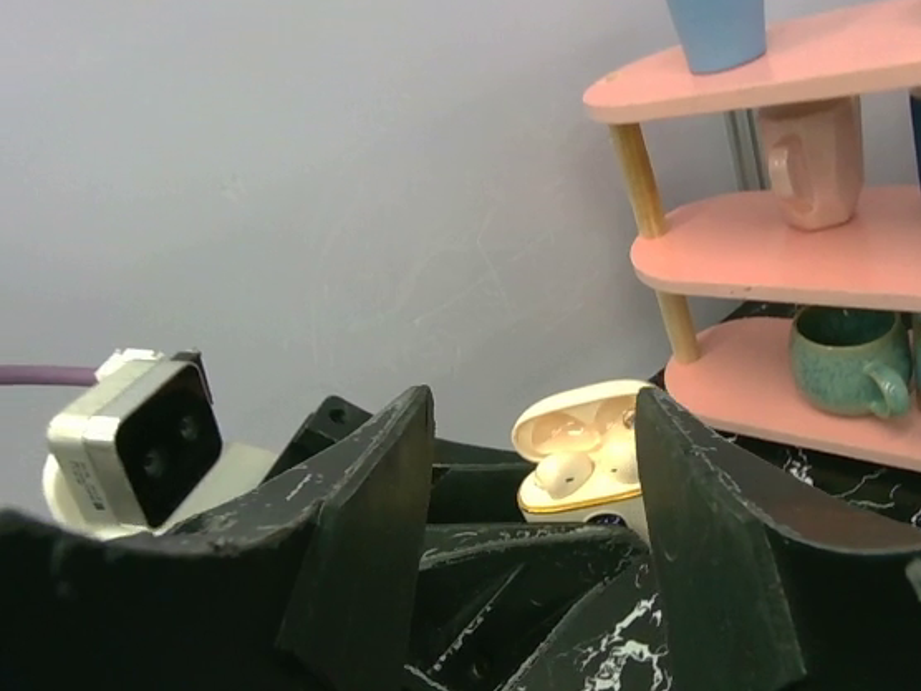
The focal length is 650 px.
Tell me how much farther the gripper must advance to line up with the charging case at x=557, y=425. Report lengths in inches. Round it. Answer: about 1 inch
Within 0.98 inches, is the end effector aimed at the charging case? Write 1 for yes and 0 for no. Answer: 0
